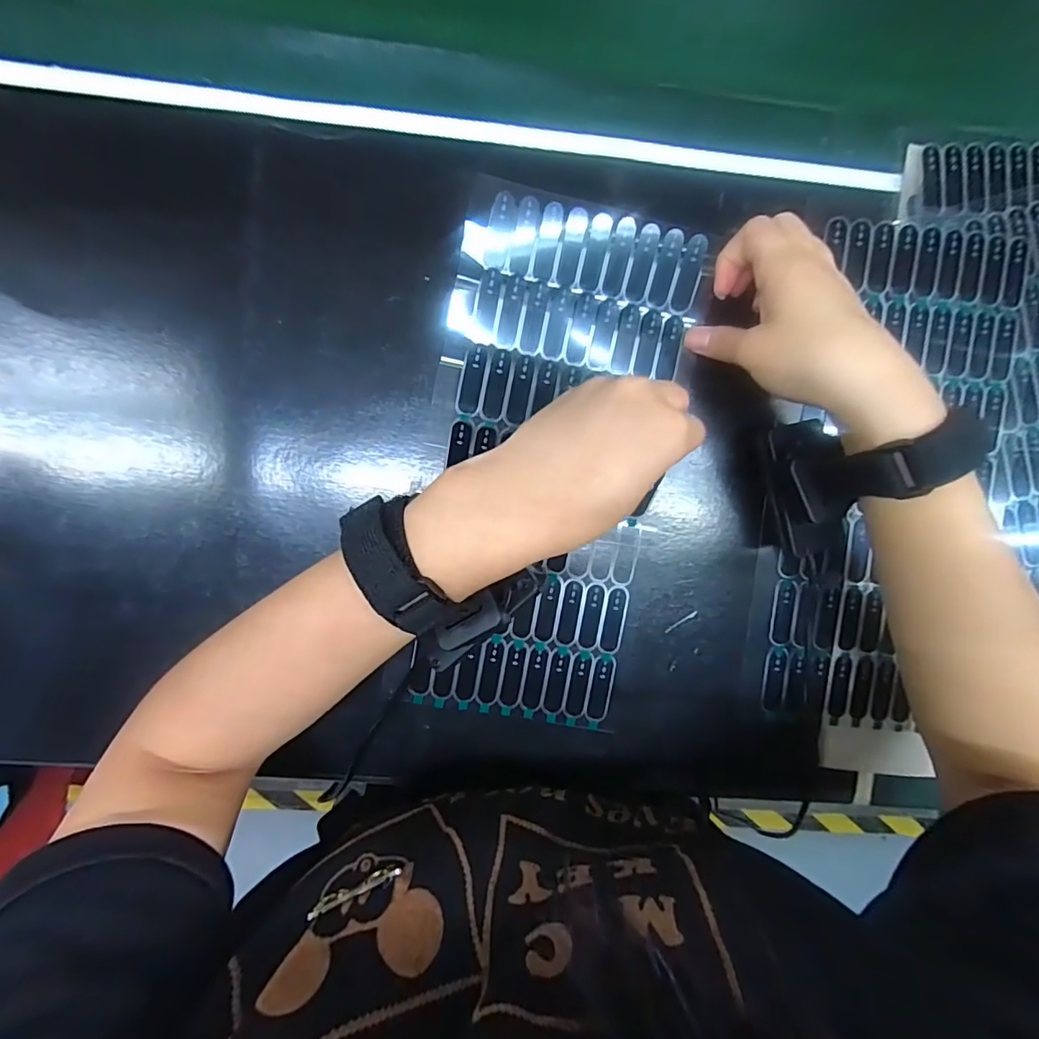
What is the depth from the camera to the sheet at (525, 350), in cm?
28.6
